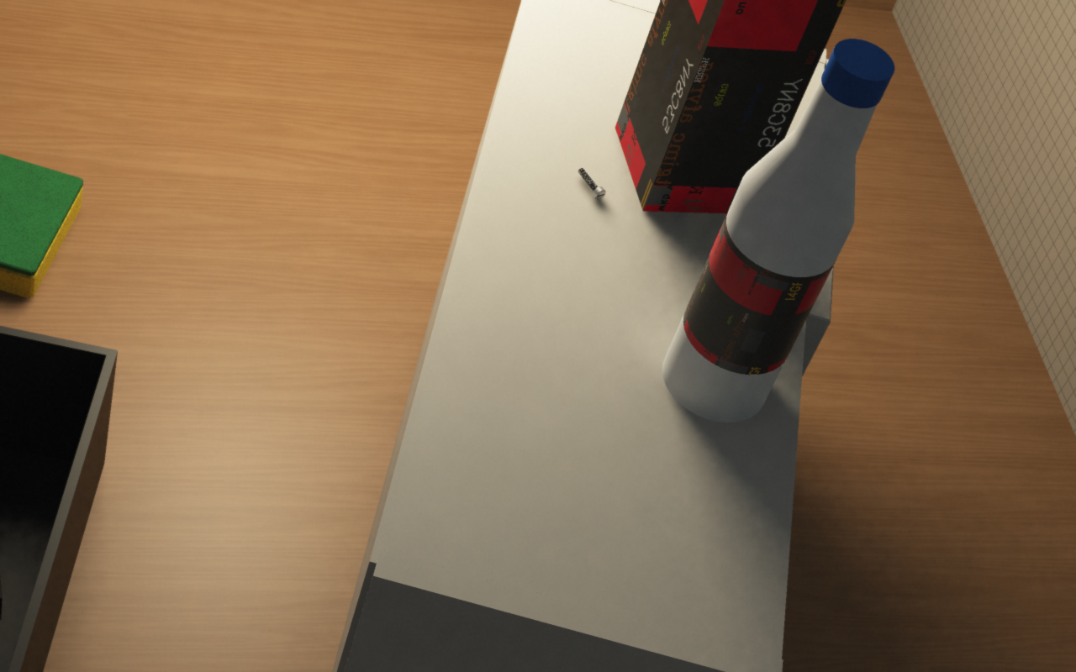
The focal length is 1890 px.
I need to know which is nearer the camera, the spot at (718, 138) or the spot at (49, 434).
Answer: spot at (718, 138)
Work out how far the bottle @ (777, 246) is from the camera's viewpoint. Use centimetres. Just the number.
Answer: 92.7
the bolt @ (596, 189) further than 200 cm from cam
Answer: no
